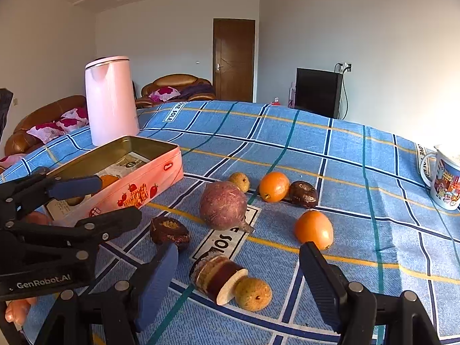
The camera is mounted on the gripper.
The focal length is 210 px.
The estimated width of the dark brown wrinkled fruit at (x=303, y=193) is 0.036 m.
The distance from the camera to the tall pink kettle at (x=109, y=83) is 0.357 m.
